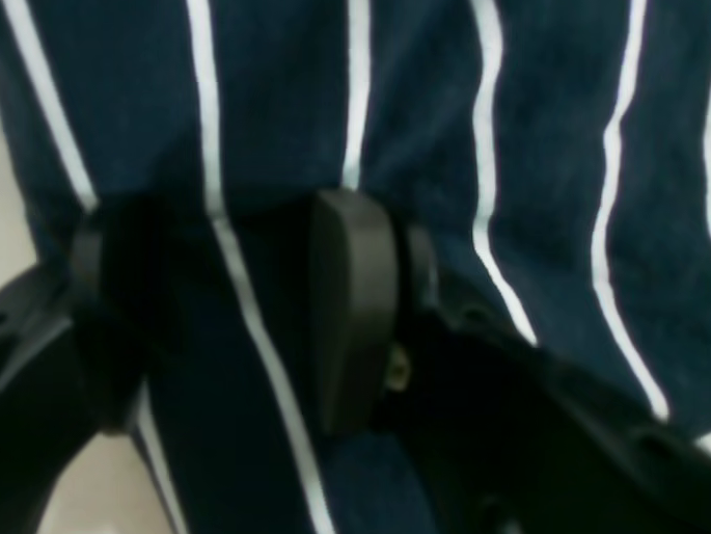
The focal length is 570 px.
Of pixel (x=554, y=57) and pixel (x=282, y=129), the one in front from the camera's view is pixel (x=282, y=129).
Pixel (x=176, y=397) lies at roughly 0.101 metres from the camera.
Looking at pixel (x=31, y=347) and pixel (x=249, y=391), the camera sits closer to pixel (x=31, y=347).
From where the picture was taken, pixel (x=213, y=64) is about 0.095 metres away.
In the real scene, pixel (x=176, y=397) and pixel (x=249, y=391) are separated by 0.014 metres, point to point.
